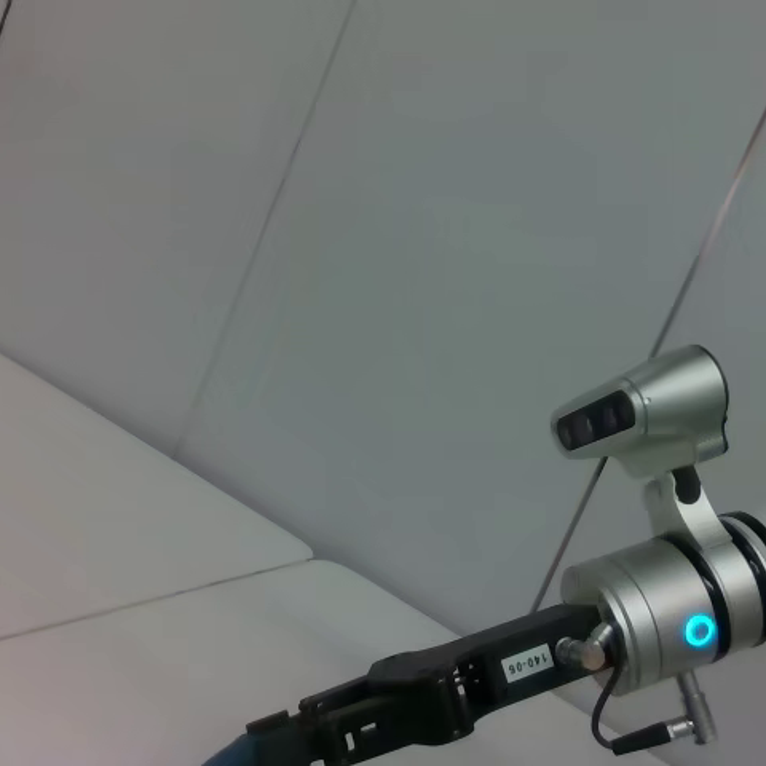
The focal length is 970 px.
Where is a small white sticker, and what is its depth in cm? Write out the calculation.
Location: (529, 658)
Edge pixels: (505, 672), (551, 654)
Apparent size = √((551 − 505)² + (672 − 654)²) = 49 px
Physical size ≈ 2.2 cm
Depth = focal length × physical size / apparent size = 970 × 2.2 / 49 = 43.6 cm
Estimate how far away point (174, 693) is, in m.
0.55
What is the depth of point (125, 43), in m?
1.00
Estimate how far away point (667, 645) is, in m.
0.43
